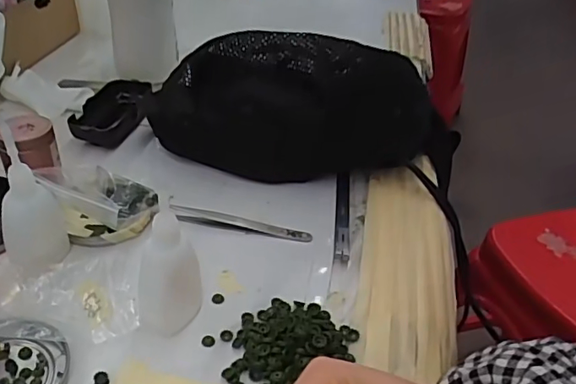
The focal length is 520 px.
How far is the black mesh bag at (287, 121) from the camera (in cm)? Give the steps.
Edge pixels: (70, 118), (459, 141)
Actual size parallel to the image plane ≈ 35.6 cm
Size in pixels = √((459 - 70)² + (141 - 118)²) = 390 px
Depth = focal length × actual size / size in pixels = 520 × 35.6 / 390 = 47.5 cm
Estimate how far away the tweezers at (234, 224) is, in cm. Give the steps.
Edge pixels: (172, 208), (312, 238)
Actual size parallel to the image plane ≈ 11.4 cm
Size in pixels = √((312 - 172)² + (238 - 208)²) = 143 px
Depth = focal length × actual size / size in pixels = 520 × 11.4 / 143 = 41.5 cm
